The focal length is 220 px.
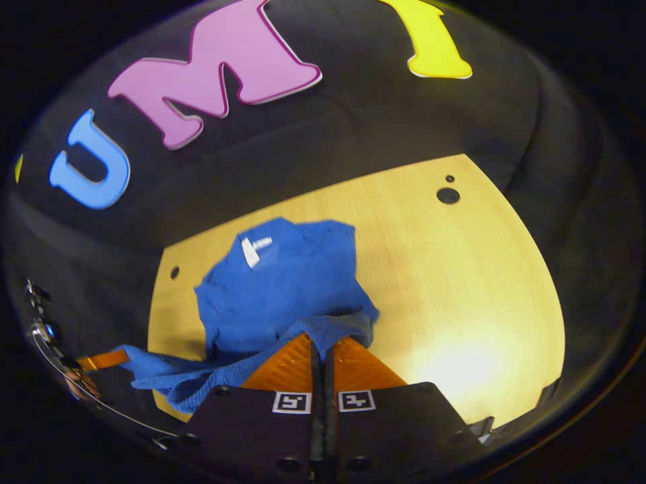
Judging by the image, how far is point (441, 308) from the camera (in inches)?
12.75

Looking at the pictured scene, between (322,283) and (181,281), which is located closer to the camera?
(322,283)

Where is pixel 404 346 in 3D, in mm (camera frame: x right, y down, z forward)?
(140, 200, 308)

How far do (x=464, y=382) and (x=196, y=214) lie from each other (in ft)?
2.65

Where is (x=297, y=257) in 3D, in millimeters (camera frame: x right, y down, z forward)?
(-56, 40, 477)

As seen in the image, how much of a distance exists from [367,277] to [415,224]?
0.566 feet

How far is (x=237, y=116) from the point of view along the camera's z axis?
32.6 cm

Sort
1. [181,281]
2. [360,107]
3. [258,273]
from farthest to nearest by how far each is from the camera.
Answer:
[181,281] → [258,273] → [360,107]

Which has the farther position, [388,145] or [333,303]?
[388,145]

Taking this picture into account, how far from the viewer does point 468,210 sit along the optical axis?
413 mm

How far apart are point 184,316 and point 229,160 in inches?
19.96

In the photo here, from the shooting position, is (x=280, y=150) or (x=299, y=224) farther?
(x=299, y=224)

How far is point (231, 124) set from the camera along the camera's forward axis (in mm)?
338

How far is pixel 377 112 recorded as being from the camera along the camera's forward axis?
364mm

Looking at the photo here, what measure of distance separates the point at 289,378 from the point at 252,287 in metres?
0.42

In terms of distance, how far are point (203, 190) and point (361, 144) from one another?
1.380 ft

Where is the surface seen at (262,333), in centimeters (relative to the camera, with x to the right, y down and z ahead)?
(-12.2, 21.1, 39.0)

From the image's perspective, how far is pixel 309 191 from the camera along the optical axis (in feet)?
1.95

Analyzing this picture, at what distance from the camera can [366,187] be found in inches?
21.74

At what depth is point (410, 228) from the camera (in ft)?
1.45

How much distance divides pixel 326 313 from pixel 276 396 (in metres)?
0.32

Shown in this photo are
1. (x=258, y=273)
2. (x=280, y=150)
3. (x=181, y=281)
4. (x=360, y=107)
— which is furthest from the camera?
(x=181, y=281)

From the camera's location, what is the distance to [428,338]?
301 mm
